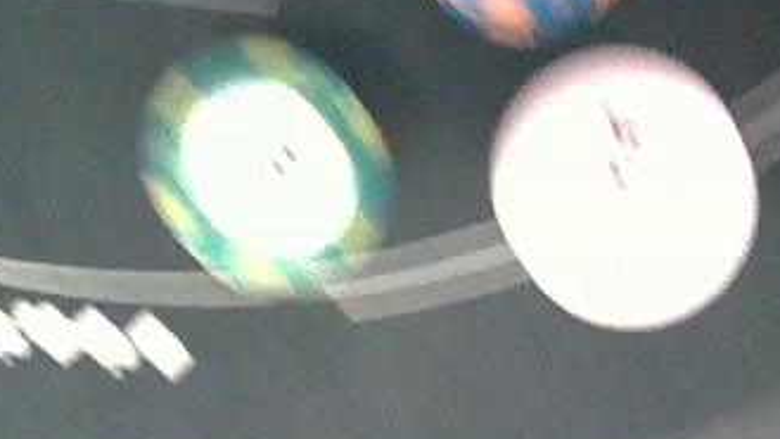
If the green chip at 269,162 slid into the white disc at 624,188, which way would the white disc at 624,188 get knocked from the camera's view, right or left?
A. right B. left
A
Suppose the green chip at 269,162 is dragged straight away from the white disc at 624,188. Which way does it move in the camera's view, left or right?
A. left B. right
A
